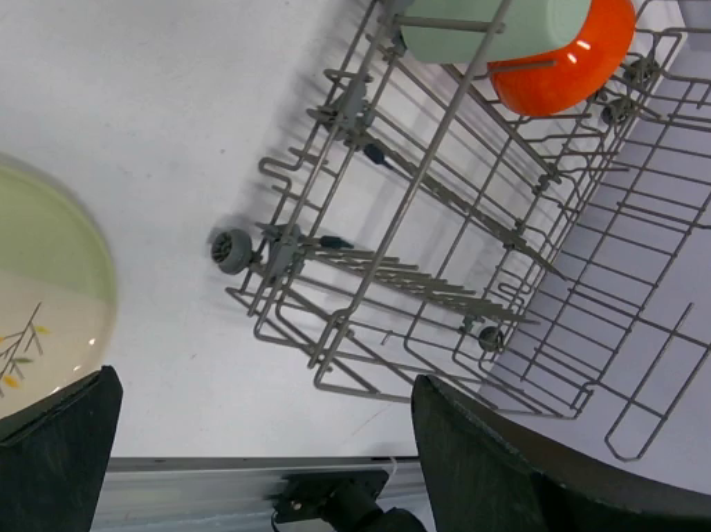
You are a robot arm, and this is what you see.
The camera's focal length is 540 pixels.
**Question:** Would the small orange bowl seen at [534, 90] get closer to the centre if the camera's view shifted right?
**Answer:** yes

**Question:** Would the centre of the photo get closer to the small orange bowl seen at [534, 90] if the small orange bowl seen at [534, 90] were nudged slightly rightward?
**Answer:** no

